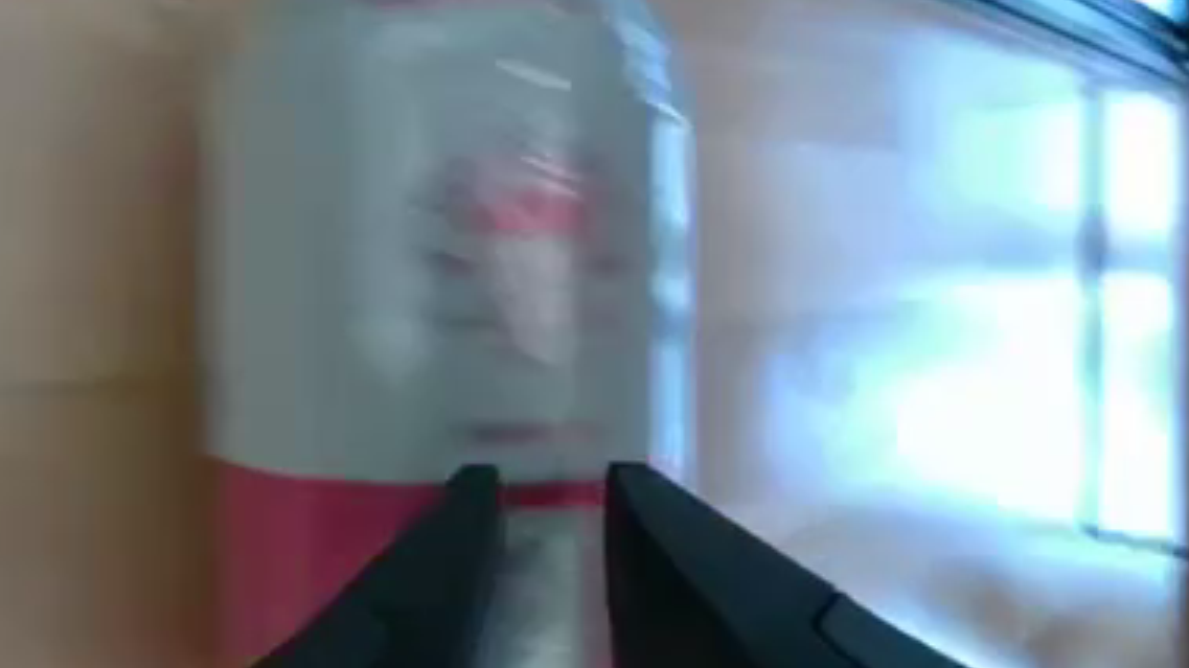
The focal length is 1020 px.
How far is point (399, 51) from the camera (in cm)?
12.4
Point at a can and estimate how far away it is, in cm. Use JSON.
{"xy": [450, 142], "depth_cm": 12.3}
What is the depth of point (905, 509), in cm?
32.7
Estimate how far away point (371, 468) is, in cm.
12.4
